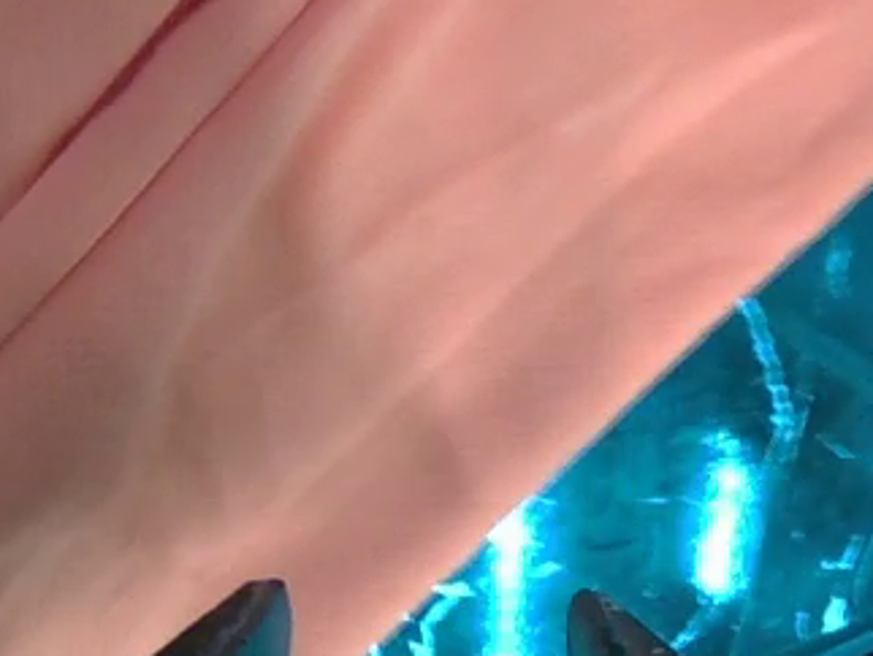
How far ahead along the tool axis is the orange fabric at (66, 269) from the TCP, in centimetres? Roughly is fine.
2
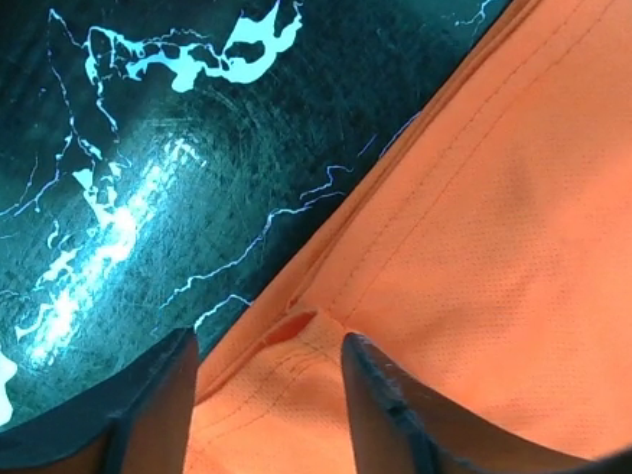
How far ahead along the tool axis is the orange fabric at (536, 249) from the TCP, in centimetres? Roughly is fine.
3
